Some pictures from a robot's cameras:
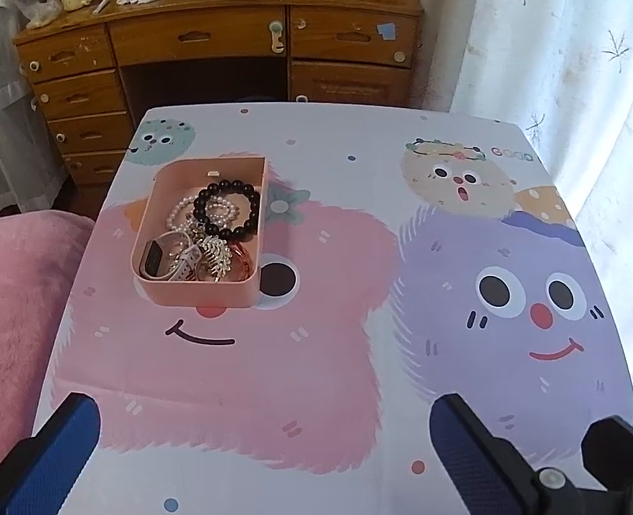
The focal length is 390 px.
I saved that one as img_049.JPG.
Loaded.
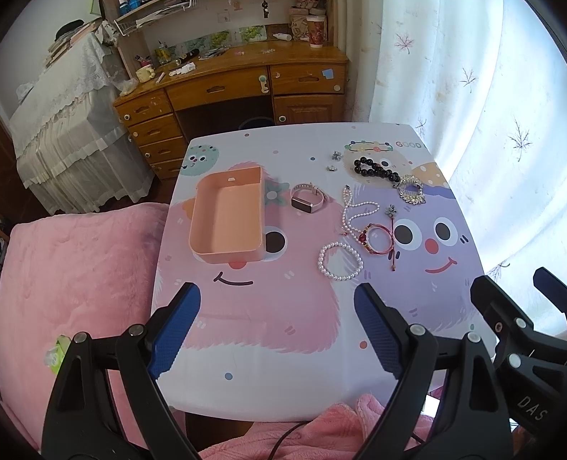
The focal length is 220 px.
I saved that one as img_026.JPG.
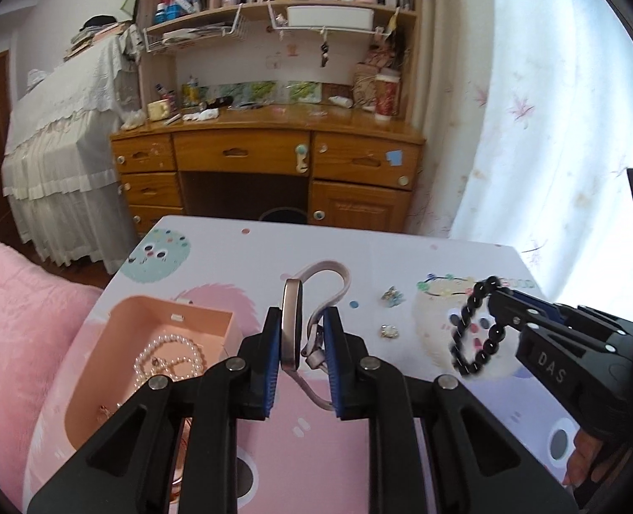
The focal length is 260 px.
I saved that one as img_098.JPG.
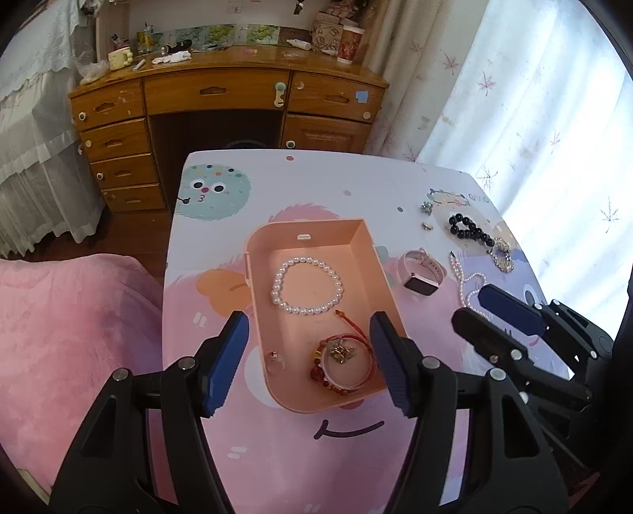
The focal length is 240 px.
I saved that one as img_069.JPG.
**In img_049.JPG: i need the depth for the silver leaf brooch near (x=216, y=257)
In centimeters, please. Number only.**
40.9

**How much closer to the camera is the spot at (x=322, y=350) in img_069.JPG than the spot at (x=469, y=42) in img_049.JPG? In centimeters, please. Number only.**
42.2

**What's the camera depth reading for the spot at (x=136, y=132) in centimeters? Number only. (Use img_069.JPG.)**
65.9

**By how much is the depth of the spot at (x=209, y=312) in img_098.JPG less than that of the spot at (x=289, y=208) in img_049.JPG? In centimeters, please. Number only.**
26.1

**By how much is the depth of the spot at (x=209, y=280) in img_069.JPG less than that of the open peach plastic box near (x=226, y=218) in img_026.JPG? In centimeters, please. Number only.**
18.4

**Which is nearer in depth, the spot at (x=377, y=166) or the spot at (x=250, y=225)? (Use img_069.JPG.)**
spot at (x=250, y=225)

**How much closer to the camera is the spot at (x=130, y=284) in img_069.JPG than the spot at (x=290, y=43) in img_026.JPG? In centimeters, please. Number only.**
49.4

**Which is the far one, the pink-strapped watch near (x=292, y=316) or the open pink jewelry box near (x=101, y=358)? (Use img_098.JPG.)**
open pink jewelry box

